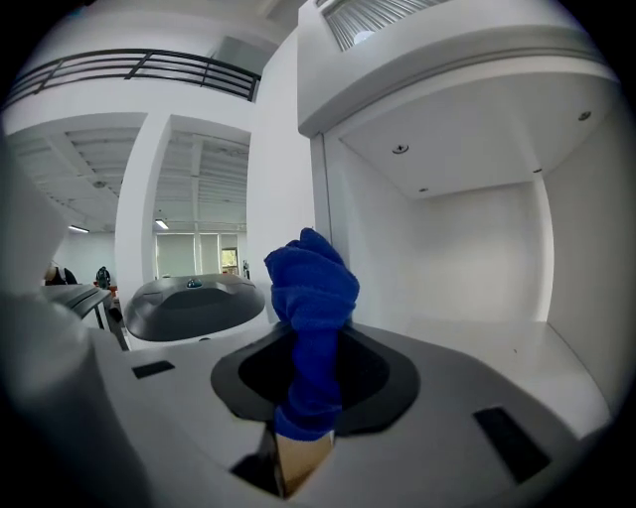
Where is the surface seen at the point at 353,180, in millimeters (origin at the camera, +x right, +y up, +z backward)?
(27, 54, -107)

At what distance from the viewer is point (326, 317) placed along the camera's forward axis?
0.275 ft

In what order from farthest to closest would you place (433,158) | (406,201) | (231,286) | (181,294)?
(231,286), (181,294), (406,201), (433,158)

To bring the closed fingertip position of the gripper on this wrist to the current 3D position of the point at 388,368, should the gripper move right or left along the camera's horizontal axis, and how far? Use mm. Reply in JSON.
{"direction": "right", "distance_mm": 36}

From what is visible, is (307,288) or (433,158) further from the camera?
(433,158)

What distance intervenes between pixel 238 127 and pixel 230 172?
111.9 centimetres

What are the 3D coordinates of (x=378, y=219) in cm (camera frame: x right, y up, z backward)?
(5.7, 3.0, -13.6)

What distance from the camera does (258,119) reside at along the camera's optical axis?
1.029 metres

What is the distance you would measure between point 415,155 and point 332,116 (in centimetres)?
8.7

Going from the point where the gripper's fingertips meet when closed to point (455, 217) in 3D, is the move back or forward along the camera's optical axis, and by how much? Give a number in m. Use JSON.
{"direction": "forward", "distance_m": 0.111}

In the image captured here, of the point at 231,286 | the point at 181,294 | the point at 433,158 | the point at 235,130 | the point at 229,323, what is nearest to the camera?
the point at 433,158

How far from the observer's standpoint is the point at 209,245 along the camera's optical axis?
4.842 m

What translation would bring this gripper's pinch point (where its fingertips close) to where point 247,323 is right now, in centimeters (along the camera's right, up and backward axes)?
(-21.7, -18.0, -31.9)

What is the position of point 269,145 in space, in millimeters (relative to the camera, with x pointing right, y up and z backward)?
(-313, 681, -827)

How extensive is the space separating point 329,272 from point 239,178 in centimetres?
276.2

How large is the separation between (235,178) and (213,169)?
40.3cm

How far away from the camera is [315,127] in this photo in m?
0.104

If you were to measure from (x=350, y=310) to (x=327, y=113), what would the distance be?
5.64 inches

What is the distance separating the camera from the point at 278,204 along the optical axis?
0.728 meters

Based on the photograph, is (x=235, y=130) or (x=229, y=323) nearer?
(x=229, y=323)

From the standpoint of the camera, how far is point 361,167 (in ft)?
0.387

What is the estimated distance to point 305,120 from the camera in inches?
3.94

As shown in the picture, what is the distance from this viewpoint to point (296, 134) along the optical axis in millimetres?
598

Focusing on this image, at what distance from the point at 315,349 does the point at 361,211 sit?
101 millimetres

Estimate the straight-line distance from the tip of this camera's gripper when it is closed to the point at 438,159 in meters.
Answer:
0.198

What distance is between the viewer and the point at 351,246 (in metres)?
0.101

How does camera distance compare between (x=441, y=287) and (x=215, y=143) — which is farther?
(x=215, y=143)
